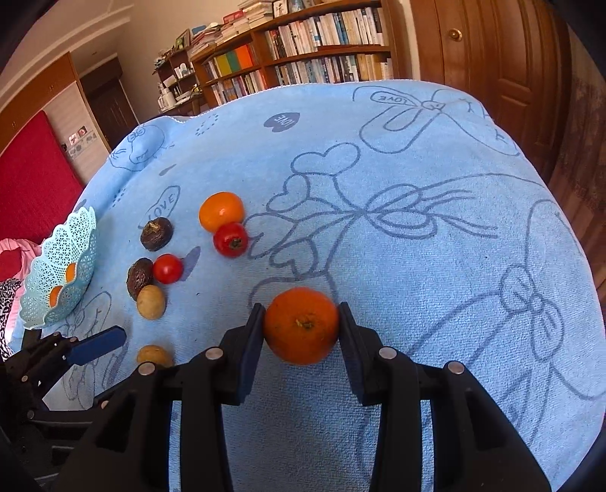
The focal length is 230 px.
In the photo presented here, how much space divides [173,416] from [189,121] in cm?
60.6

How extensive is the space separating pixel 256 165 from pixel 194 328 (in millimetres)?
196

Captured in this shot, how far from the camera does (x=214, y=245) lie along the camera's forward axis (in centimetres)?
18.0

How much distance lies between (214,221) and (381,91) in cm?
38.0

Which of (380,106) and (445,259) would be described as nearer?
(445,259)

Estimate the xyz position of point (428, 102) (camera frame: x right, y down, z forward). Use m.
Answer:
(0.219, -0.252, 0.296)

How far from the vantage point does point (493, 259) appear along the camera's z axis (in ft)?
0.413

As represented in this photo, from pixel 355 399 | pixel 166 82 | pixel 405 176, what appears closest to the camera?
pixel 355 399

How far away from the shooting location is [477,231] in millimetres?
143

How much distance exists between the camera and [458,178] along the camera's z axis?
0.592 ft

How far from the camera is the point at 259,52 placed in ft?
3.346

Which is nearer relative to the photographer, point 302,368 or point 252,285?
point 302,368

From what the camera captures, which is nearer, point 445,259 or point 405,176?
point 445,259

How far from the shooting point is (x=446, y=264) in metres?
0.136

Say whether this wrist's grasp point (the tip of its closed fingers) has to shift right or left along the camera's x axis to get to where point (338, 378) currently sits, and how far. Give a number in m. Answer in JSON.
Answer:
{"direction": "right", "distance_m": 0.019}

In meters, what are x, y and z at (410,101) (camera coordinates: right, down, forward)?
(0.187, -0.250, 0.305)

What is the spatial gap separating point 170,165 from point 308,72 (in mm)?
1130

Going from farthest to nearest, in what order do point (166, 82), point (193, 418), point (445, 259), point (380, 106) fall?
1. point (166, 82)
2. point (380, 106)
3. point (445, 259)
4. point (193, 418)

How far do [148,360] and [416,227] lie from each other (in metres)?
0.212

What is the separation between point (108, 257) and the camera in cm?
23.7

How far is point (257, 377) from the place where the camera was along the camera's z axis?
0.396 ft

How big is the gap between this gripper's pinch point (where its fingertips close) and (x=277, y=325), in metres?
0.029

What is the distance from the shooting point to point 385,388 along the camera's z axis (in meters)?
0.063

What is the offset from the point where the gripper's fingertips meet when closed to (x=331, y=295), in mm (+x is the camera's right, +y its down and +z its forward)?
(18, -7, 14)

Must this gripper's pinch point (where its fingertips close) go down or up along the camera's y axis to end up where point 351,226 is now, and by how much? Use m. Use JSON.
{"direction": "up", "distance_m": 0.054}

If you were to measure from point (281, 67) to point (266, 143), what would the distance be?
1.265 m

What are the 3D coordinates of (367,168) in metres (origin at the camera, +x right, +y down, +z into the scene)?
(0.066, -0.080, 0.215)
